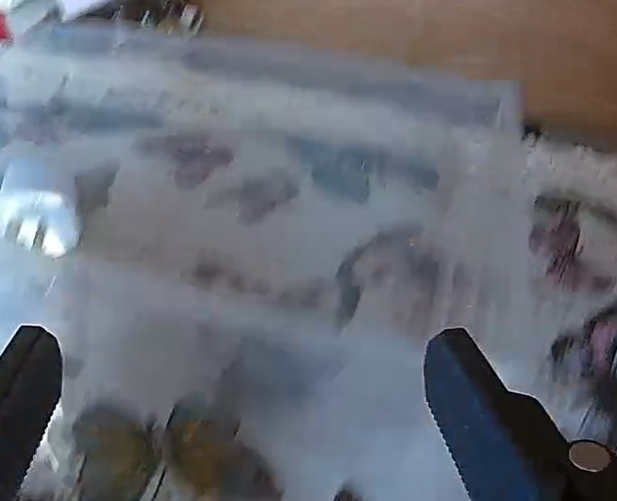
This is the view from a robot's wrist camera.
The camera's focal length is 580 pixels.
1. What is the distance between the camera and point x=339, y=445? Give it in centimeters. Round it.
The depth is 20cm.
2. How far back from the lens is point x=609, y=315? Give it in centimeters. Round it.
Somewhere near 25cm.
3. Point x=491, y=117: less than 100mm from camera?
Nope.
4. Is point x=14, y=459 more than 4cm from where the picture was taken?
Yep.
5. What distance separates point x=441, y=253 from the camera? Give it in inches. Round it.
Depth: 11in.
